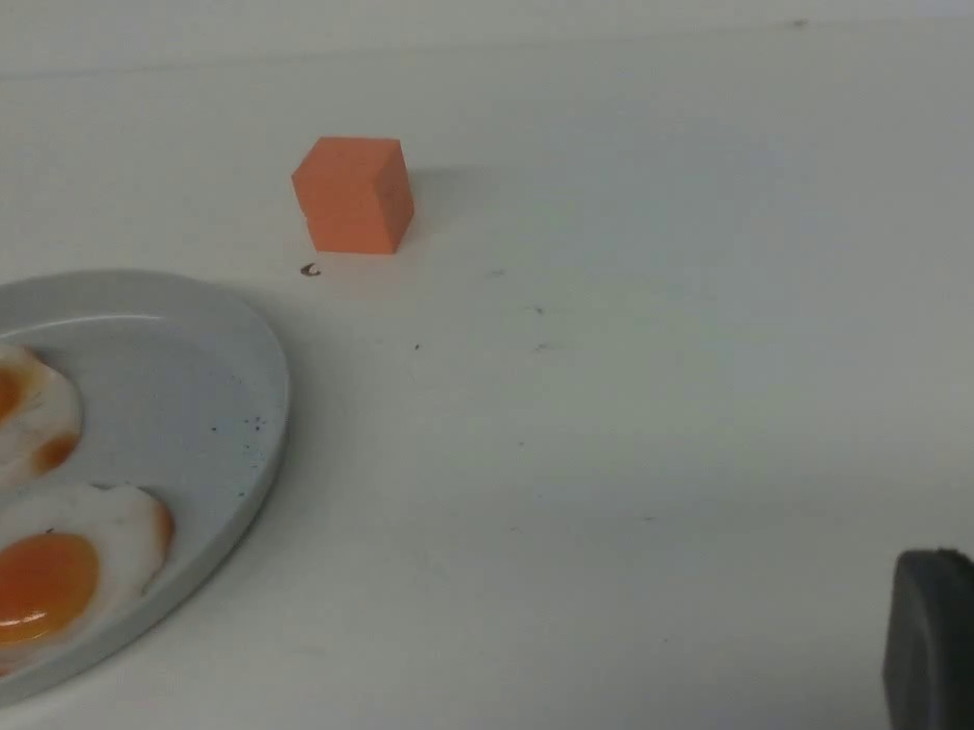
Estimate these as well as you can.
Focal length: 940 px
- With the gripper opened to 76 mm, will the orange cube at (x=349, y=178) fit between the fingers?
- yes
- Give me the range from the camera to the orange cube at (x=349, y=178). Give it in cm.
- 37.8 cm
